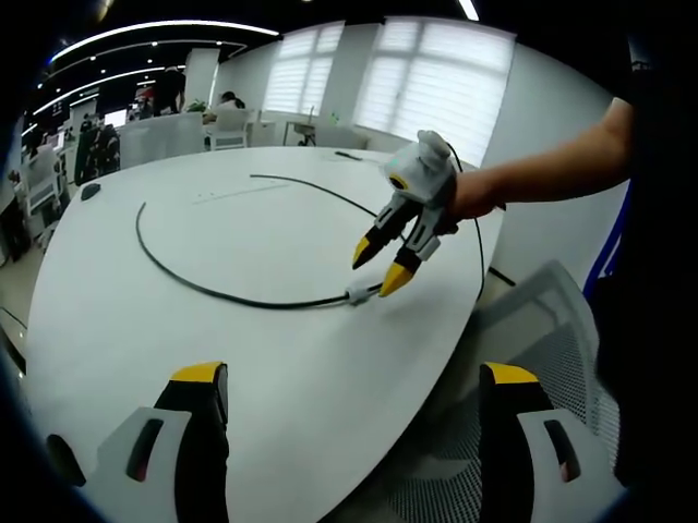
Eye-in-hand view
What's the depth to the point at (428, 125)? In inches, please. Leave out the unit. 85.0
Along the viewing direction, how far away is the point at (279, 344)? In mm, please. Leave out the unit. 232
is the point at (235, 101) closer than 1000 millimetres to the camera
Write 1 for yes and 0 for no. 0
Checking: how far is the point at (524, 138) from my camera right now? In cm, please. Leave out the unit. 153.6
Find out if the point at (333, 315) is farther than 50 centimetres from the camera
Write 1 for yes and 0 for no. 0
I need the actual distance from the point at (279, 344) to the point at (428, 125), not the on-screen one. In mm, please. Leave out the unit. 2692
